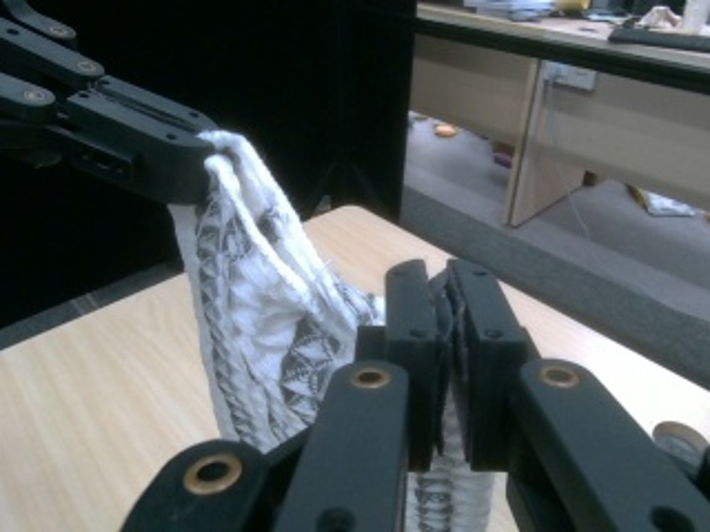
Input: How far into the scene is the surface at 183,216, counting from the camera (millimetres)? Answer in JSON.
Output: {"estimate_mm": 166}
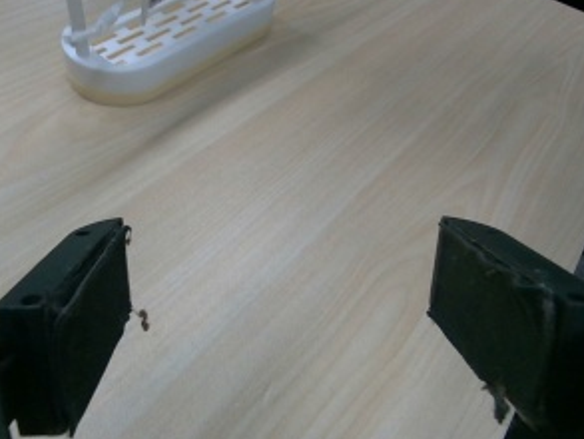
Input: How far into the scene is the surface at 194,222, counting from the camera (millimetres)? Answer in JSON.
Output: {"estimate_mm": 208}
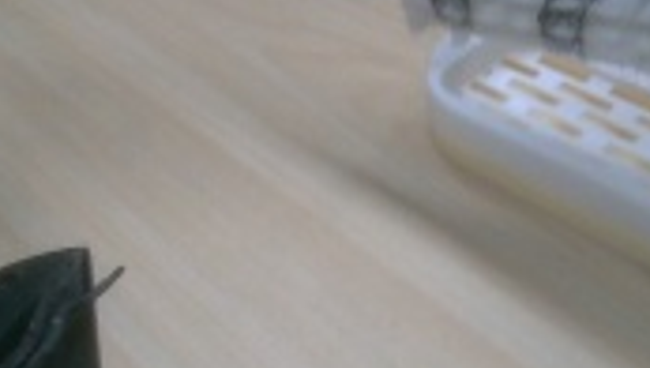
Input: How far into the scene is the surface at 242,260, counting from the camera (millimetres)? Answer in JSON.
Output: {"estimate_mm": 279}
